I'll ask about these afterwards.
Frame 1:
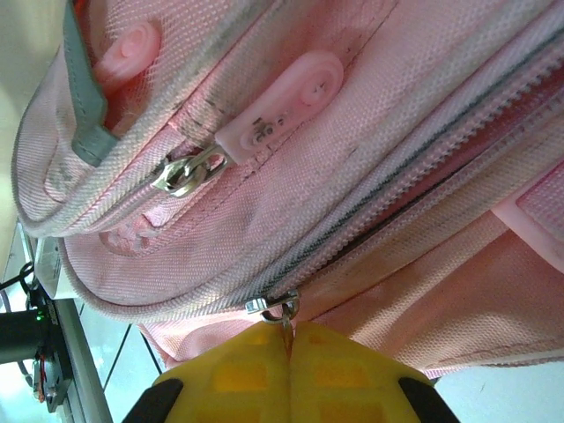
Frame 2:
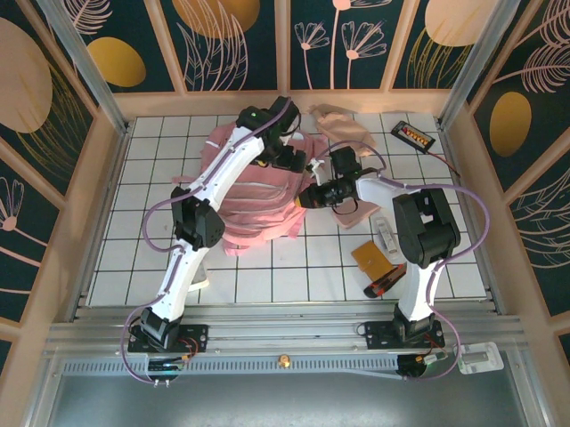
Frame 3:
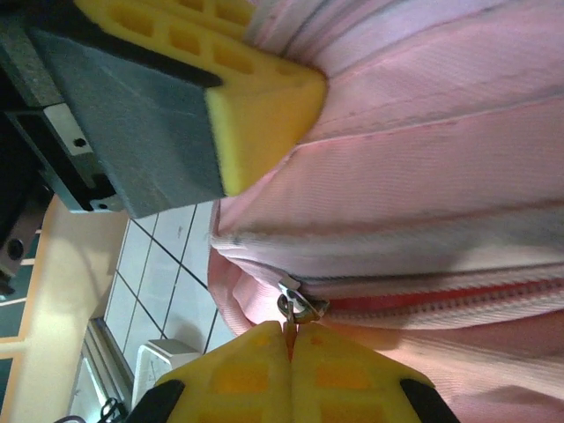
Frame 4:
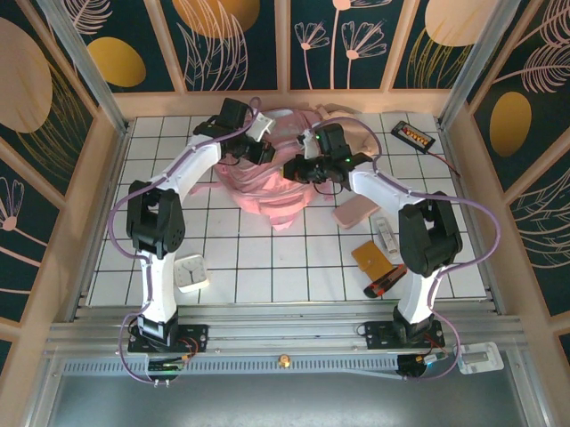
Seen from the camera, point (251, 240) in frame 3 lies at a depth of 10.7 centimeters.
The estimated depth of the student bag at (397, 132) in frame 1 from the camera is 6.4 centimeters.
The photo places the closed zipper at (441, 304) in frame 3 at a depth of 7.6 centimeters.
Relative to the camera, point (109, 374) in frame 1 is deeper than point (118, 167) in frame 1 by 25.3 centimeters.
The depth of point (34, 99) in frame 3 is 8.0 centimeters.
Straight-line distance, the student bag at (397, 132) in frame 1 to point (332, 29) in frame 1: 2.7 centimeters.
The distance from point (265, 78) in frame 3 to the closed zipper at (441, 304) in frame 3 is 6.7 centimeters.
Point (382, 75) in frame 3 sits 8.0 centimeters from the camera.
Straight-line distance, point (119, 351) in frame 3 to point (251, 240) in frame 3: 56.3 centimeters.
